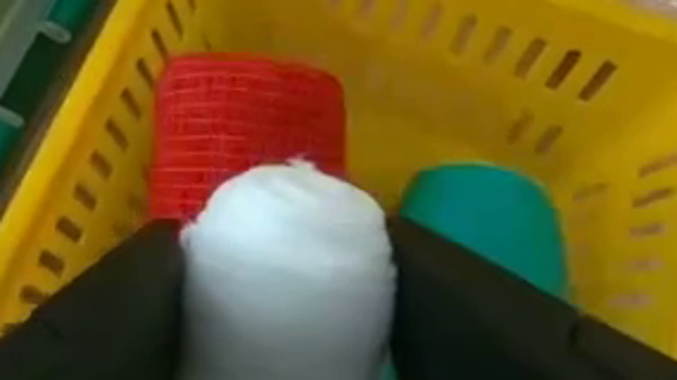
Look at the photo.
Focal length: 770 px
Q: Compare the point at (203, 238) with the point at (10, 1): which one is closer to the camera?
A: The point at (203, 238).
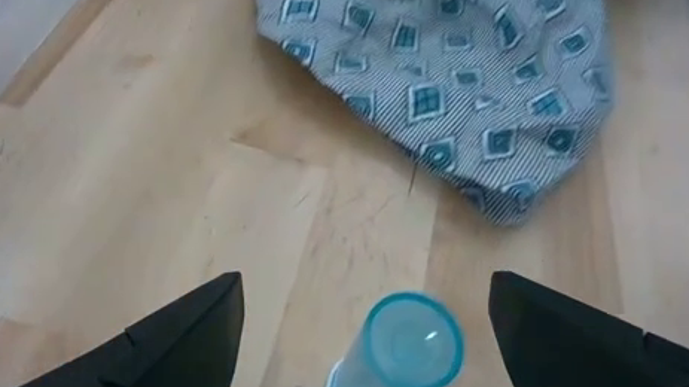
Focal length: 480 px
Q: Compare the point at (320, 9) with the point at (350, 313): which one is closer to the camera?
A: The point at (350, 313).
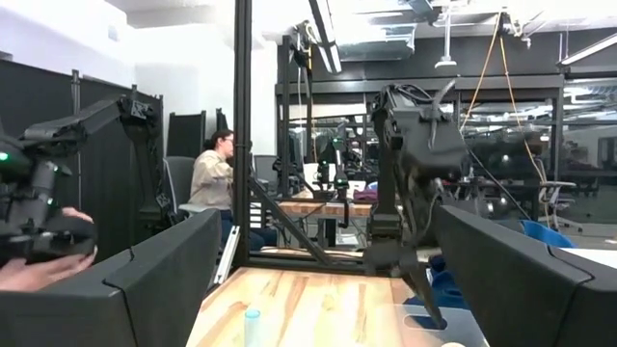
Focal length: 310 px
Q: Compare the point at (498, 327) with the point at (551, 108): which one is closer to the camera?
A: The point at (498, 327).
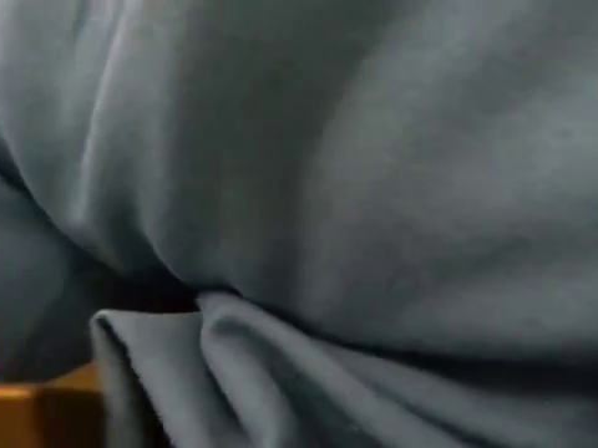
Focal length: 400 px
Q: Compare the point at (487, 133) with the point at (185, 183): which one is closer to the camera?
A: The point at (487, 133).
